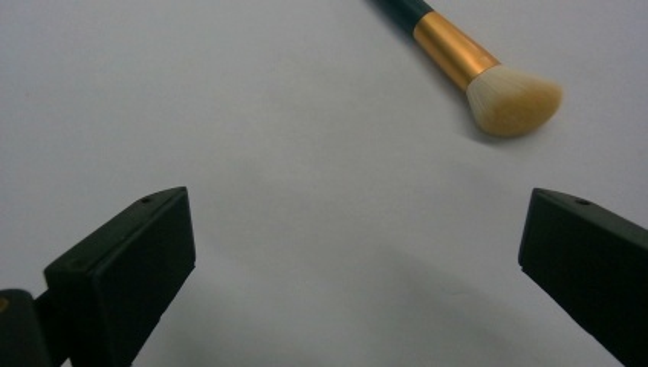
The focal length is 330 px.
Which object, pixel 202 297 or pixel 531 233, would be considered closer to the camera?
pixel 531 233

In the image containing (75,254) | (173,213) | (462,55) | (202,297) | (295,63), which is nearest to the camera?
(75,254)

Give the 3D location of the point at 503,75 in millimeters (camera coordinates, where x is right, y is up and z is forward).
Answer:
(80, 48, 147)

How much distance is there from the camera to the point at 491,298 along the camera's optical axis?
0.130 meters

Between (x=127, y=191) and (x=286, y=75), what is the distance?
0.102 meters

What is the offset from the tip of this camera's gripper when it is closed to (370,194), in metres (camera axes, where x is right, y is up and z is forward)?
(0.013, 0.001, 0.040)

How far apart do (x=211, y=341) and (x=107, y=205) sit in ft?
0.278

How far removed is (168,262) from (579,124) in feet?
0.603

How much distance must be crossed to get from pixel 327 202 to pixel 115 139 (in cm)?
12.0

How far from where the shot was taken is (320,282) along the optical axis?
13.8 centimetres

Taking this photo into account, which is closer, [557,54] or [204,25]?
[557,54]

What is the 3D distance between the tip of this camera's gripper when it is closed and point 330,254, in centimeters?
3.9

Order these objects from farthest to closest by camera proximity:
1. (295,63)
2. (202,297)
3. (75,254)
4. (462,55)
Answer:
(295,63) > (462,55) > (202,297) > (75,254)

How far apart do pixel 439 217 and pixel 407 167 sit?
0.090 ft

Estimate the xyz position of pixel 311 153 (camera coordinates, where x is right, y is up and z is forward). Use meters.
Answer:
(-0.006, 0.014, 0.163)

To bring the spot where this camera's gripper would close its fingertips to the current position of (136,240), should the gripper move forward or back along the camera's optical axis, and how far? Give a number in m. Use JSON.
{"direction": "back", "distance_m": 0.045}

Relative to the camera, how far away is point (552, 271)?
0.081 metres

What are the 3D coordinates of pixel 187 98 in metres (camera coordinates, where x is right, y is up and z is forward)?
(-0.075, 0.047, 0.183)

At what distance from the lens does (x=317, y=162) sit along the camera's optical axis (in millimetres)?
161

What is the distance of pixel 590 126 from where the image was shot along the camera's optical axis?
15.7 centimetres

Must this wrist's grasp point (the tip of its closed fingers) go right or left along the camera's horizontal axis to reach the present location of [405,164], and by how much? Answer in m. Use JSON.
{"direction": "right", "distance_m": 0.030}

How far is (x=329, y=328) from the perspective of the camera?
0.131 metres

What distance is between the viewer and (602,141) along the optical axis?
15.3cm

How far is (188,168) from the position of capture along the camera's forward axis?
16.5 cm

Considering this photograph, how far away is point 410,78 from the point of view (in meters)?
0.177

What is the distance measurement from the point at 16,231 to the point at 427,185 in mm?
197

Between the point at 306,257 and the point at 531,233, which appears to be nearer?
the point at 531,233
